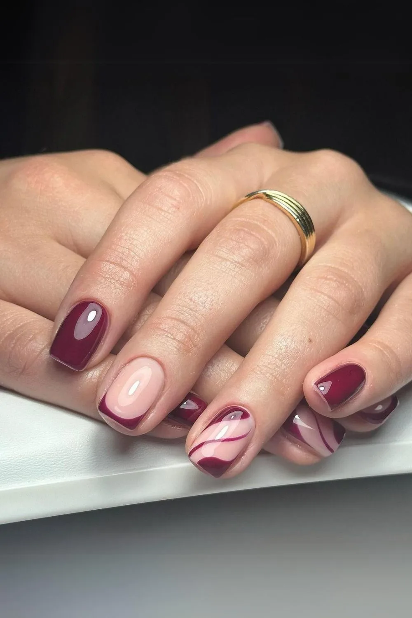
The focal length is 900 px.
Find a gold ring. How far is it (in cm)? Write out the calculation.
Location: (293, 216)
Opposite edges: (262, 189), (314, 247)
Apparent size = √((314 − 262)² + (247 − 189)²) = 78 px
True size ≈ 1.7 cm
Depth = focal length × true size ÷ apparent size = 900 × 1.7 ÷ 78 = 19.6 cm
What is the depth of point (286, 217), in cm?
19.4
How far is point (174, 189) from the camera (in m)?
0.191
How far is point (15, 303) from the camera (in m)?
0.198
